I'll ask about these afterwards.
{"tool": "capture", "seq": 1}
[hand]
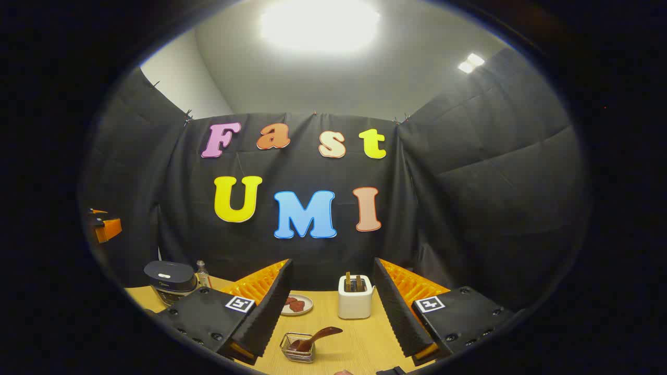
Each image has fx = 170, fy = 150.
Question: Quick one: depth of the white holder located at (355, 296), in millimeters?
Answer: 453 mm

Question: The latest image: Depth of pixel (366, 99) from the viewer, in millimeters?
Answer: 2518 mm

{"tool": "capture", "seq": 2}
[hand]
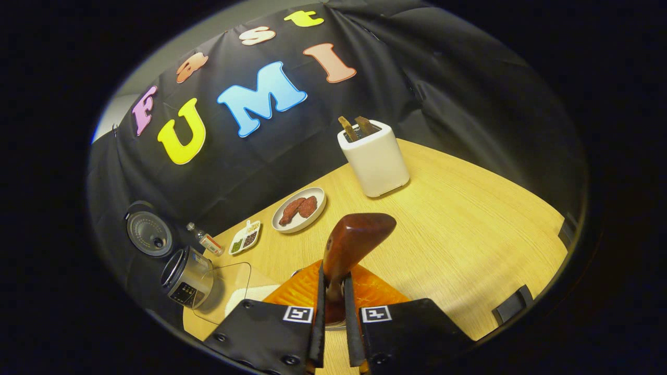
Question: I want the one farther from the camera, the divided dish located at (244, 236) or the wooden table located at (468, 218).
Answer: the divided dish

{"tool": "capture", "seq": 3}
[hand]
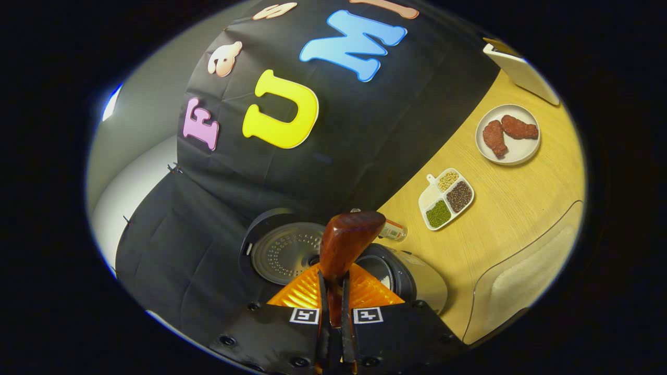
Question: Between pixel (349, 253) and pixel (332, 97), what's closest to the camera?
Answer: pixel (349, 253)

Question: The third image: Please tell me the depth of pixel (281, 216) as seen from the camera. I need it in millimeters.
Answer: 276 mm

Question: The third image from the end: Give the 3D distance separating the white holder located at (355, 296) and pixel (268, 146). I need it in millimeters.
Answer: 1110 mm

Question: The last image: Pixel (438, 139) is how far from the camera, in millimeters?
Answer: 543 mm

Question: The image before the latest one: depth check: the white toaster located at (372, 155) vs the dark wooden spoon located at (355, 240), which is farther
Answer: the white toaster

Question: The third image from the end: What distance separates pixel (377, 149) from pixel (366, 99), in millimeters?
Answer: 1985 mm

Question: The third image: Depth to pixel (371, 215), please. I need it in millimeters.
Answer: 89 mm

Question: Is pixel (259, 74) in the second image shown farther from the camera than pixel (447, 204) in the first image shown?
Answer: no

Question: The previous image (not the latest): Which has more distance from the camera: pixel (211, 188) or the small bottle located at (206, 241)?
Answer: pixel (211, 188)

